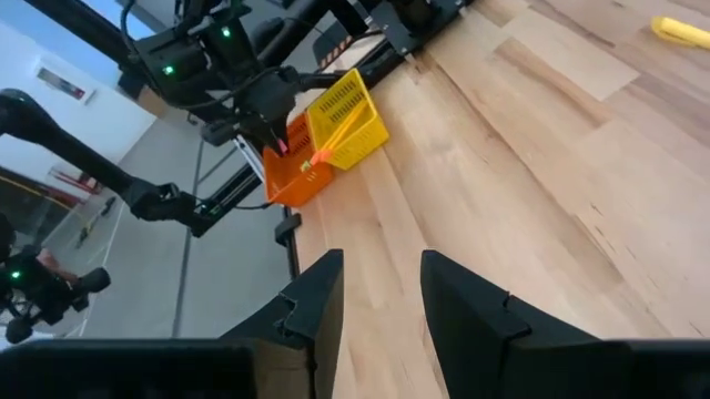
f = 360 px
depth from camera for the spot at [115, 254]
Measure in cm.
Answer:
The camera is 364.5 cm from the spot at [115, 254].
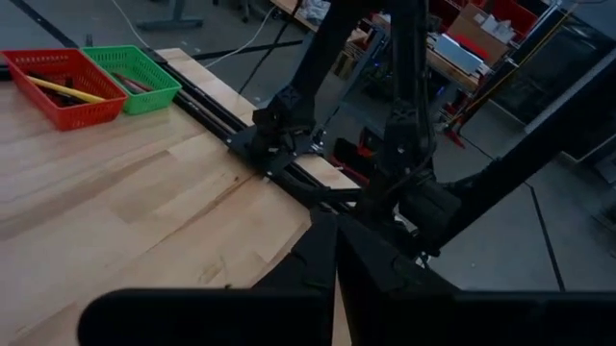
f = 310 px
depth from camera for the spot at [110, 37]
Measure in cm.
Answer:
The camera is 217.9 cm from the spot at [110, 37].
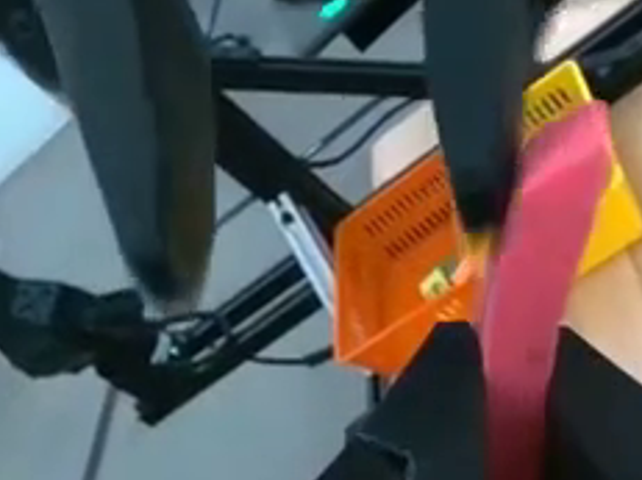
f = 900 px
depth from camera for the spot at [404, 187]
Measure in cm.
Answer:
The camera is 69.2 cm from the spot at [404, 187].
